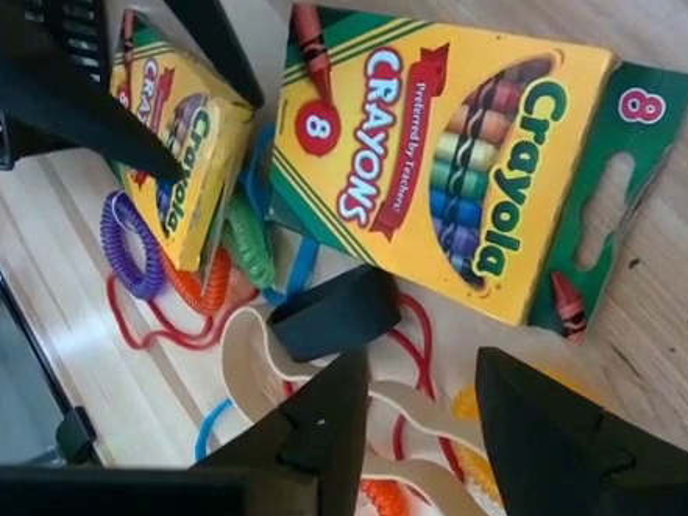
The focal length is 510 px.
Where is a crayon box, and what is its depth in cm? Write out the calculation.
Position in the image: (439, 167)
Endpoints: (277, 131), (637, 201)
Span in the image = sqrt((637 - 277)^2 + (201 - 131)^2) = 367 px
Actual span ≈ 11.0 cm
Distance from the camera = focal length * actual span / span in the image = 510 * 11.0 / 367 = 15.3 cm
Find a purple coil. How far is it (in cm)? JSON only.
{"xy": [144, 282], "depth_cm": 25.6}
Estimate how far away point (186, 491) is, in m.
0.035
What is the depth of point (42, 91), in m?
0.136
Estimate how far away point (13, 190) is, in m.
0.348
